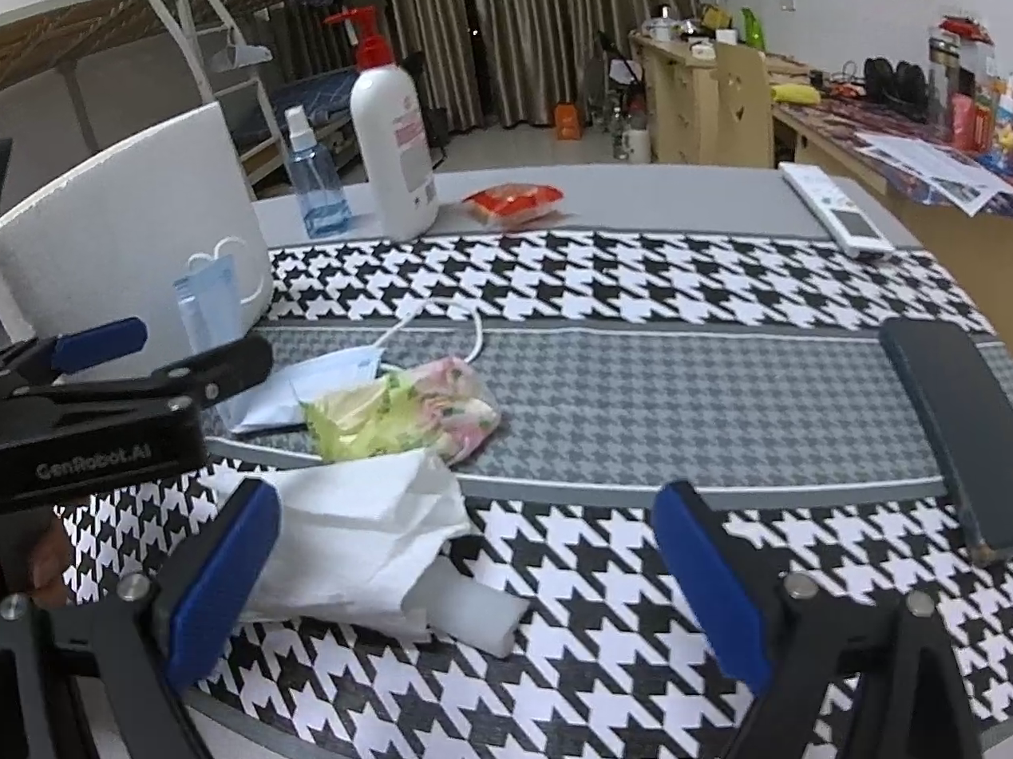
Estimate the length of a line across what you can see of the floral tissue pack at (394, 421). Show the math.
Real size ≈ 8.0 cm
Opposite edges: (312, 437), (490, 403)
Apparent size = √((490 - 312)² + (437 - 403)²) = 181 px
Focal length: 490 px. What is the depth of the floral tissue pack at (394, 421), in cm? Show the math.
Depth = focal length × real size / apparent size = 490 × 8.0 / 181 = 21.7 cm
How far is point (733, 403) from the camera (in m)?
0.211
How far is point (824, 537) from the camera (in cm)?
14.6
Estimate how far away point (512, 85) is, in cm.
338.7
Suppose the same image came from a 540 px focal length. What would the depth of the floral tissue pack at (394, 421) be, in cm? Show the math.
Depth = focal length × real size / apparent size = 540 × 8.0 / 181 = 23.9 cm
